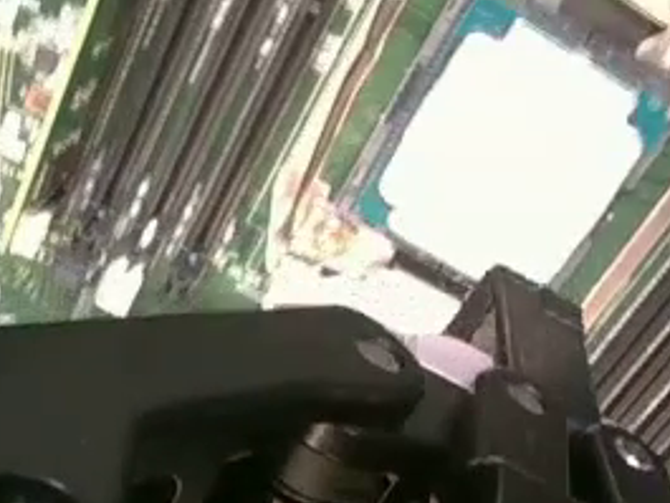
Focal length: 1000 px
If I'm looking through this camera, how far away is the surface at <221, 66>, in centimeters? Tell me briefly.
Maybe 20.5 centimeters.
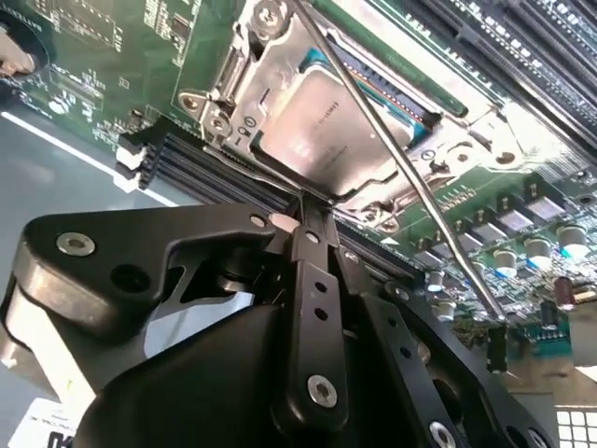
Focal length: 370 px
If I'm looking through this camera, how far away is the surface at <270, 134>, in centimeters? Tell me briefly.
Maybe 12.7 centimeters.
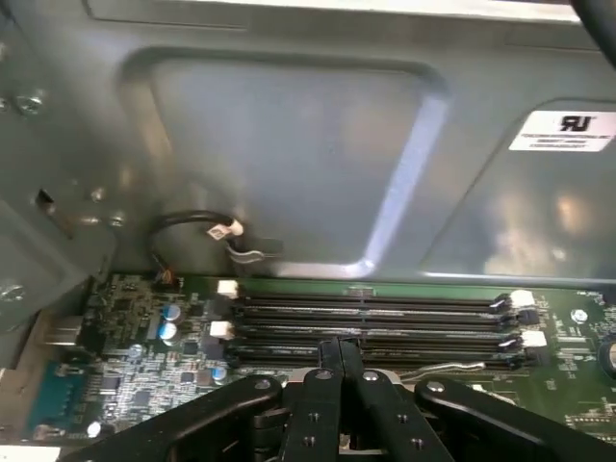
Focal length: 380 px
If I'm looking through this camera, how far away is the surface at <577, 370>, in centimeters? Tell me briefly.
Maybe 18.8 centimeters.
